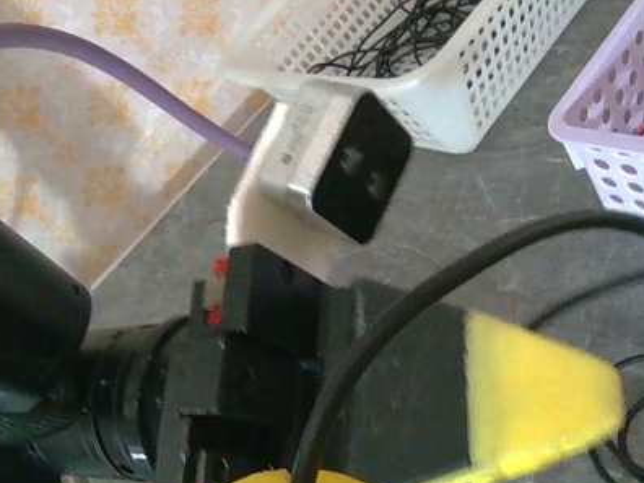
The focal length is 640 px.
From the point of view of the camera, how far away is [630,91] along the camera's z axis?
361 millimetres

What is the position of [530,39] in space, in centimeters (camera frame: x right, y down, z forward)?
(14.8, -14.3, 46.0)

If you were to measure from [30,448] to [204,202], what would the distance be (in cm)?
42.7

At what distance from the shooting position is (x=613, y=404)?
5.82 inches

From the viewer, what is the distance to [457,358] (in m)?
0.15

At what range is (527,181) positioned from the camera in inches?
16.82

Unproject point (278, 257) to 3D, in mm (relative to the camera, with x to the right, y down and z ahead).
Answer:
(-12, 4, 170)

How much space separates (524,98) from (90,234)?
0.50m

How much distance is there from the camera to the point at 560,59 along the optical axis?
1.594ft

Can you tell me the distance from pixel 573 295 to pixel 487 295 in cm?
5.1

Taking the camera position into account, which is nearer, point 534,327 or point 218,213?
point 534,327

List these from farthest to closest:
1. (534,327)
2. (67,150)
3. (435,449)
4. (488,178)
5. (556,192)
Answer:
1. (67,150)
2. (488,178)
3. (556,192)
4. (534,327)
5. (435,449)

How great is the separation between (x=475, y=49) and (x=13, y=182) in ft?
1.64

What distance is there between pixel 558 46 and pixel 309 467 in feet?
1.59

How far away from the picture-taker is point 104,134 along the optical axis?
701 mm

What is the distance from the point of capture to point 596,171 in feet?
1.12

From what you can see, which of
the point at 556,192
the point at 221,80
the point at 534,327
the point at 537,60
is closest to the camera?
the point at 534,327

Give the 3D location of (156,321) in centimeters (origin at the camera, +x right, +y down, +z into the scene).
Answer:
(-14.8, 7.1, 56.2)

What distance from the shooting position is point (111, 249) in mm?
751

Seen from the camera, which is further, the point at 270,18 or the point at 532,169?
the point at 270,18

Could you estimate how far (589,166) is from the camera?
1.125 ft

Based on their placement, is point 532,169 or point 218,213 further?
point 218,213

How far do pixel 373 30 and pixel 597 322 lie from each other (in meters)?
0.40
